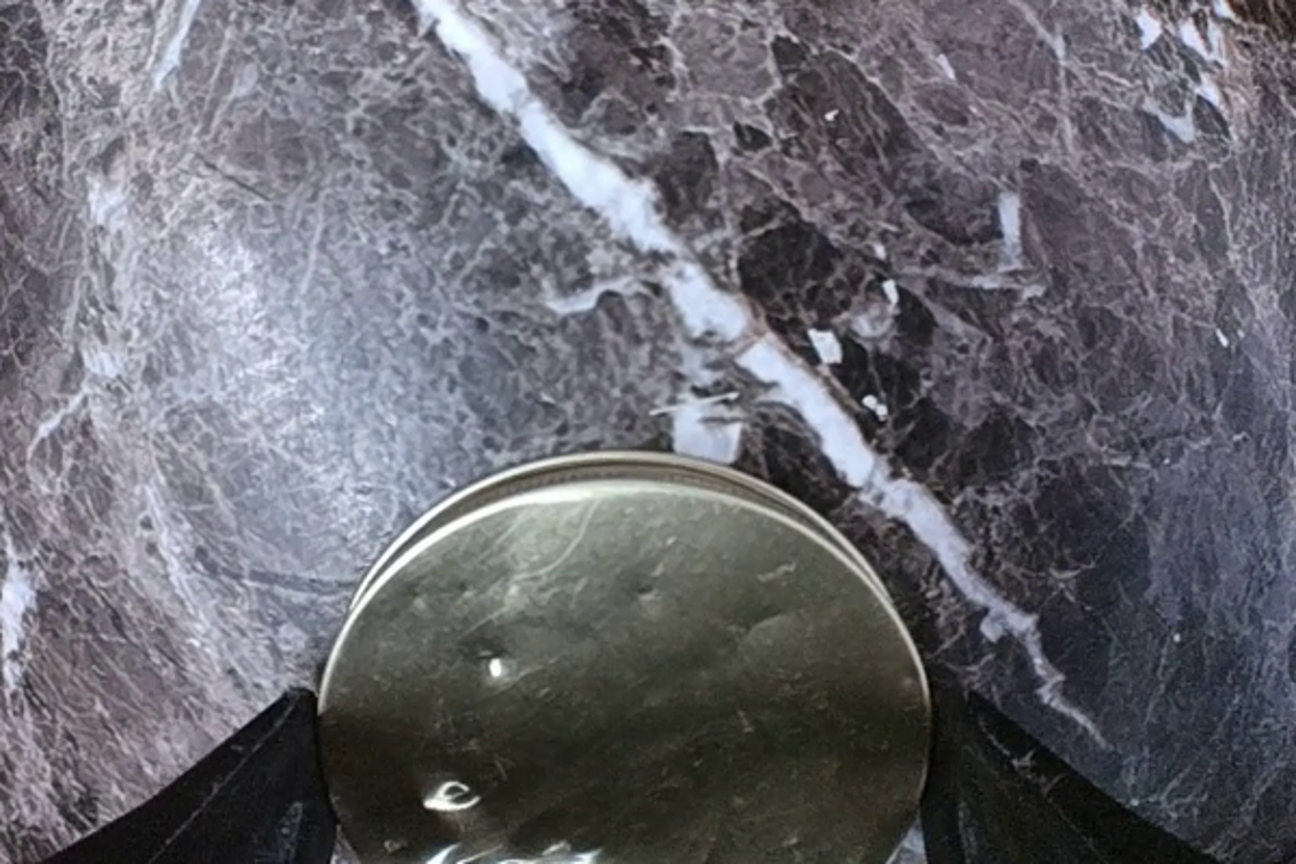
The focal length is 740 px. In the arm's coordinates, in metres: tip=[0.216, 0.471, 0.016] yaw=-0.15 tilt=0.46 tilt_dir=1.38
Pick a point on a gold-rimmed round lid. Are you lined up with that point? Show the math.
Gold-rimmed round lid: pixel (614, 677)
Where the gripper would land: (628, 740)
Offset right in the picture: about -0.001 m
Offset up in the picture: about 0.014 m
Picture right, in the arm's axes = (cos(yaw), sin(yaw)) = (cos(-0.15), sin(-0.15)) = (0.989, -0.149)
Picture up, in the arm's axes = (-sin(yaw), cos(yaw)) = (0.149, 0.989)
Move = offset right * picture right + offset up * picture up = -0.001 * (0.989, -0.149) + 0.014 * (0.149, 0.989) = (0.001, 0.014) m
Target = tip + move = (0.216, 0.471) + (0.001, 0.014) = (0.217, 0.485) m
Distance to move = sqrt(0.001^2 + 0.014^2) = 0.014 m
Lined up (within 0.02 m)? 0.014 < 0.02, so yes
